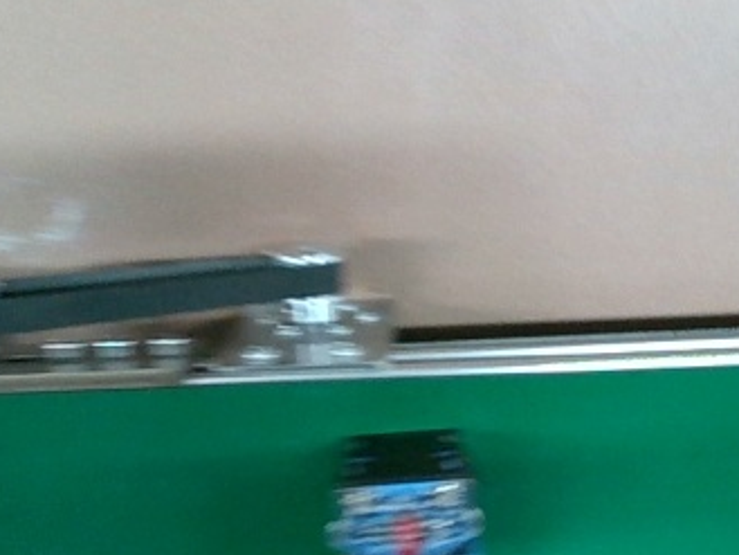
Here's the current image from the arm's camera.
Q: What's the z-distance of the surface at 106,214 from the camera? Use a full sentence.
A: The camera sees the surface at 106,214 at a depth of 30.0 cm.
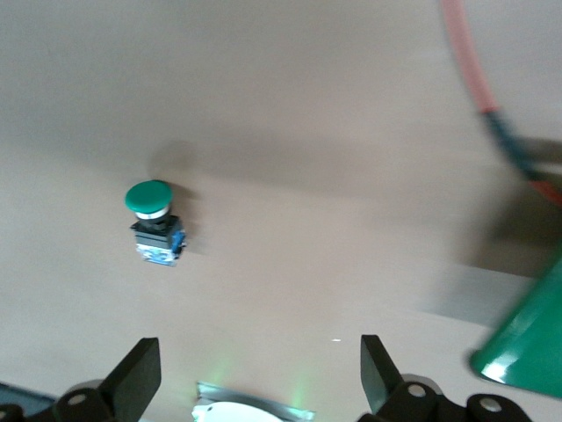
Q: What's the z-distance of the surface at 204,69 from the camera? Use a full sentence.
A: The camera sees the surface at 204,69 at a depth of 22.8 cm.
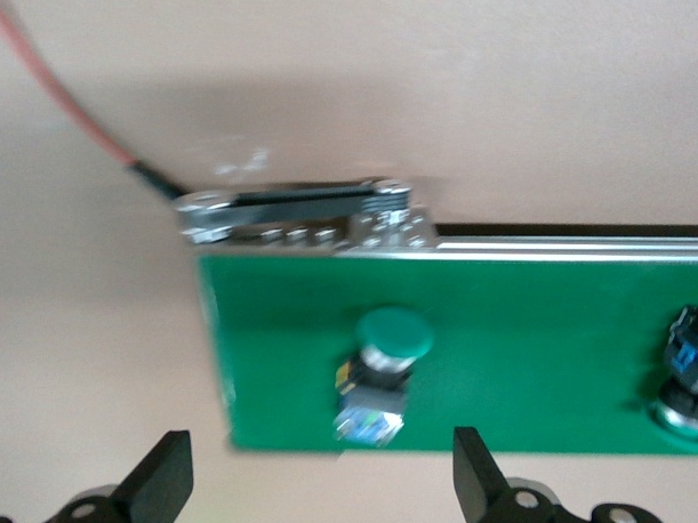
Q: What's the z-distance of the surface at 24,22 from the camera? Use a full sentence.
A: The camera sees the surface at 24,22 at a depth of 25.1 cm.
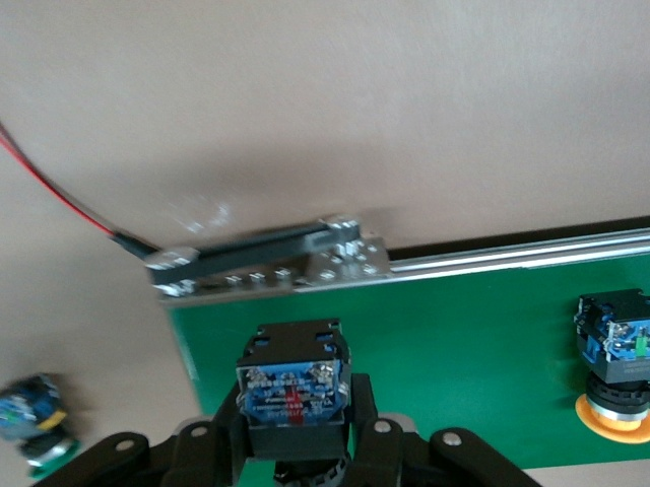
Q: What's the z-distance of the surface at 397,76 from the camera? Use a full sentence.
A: The camera sees the surface at 397,76 at a depth of 24.3 cm.
